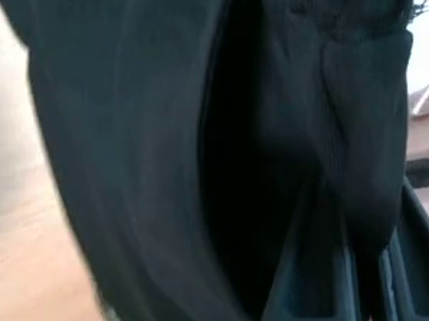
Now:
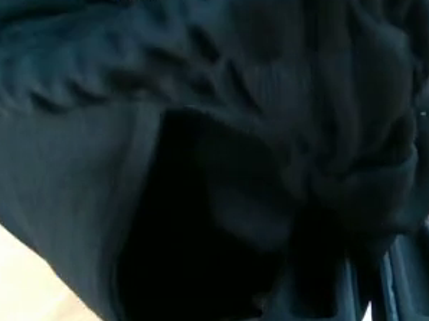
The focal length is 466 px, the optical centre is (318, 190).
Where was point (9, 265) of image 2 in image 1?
[14, 316]
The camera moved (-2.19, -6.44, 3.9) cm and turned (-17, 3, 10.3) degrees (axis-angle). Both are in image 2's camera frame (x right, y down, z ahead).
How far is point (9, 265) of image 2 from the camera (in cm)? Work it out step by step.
Match in image 1: (14, 316)
Lens distortion: too large to triangulate
Depth ≈ 95.3 cm
